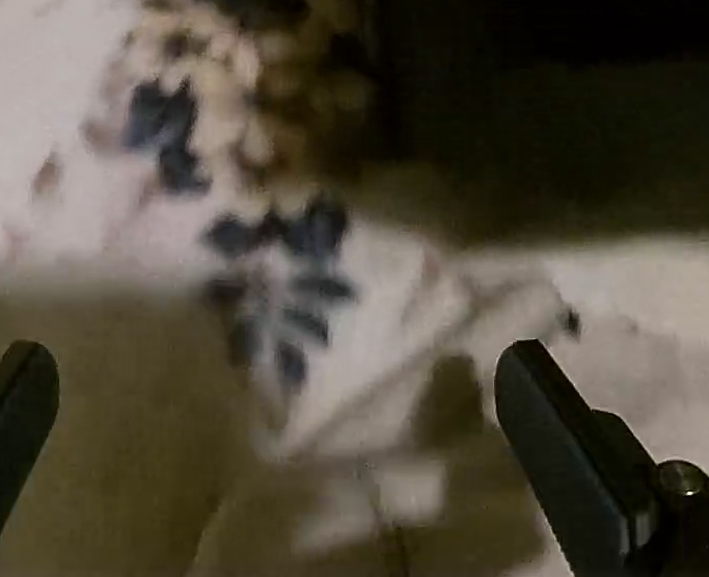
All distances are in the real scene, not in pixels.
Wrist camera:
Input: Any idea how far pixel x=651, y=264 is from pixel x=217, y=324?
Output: Somewhere around 10.7 cm.
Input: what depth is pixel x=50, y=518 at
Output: I'd say 13.7 cm.
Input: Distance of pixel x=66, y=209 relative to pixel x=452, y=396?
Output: Approximately 10.2 cm.
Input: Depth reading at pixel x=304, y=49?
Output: The depth is 15.5 cm.
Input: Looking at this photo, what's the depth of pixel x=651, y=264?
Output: Depth: 14.9 cm.
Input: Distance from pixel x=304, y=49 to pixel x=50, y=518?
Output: About 13.5 cm.
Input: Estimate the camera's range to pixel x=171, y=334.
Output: 14.4 cm, roughly.
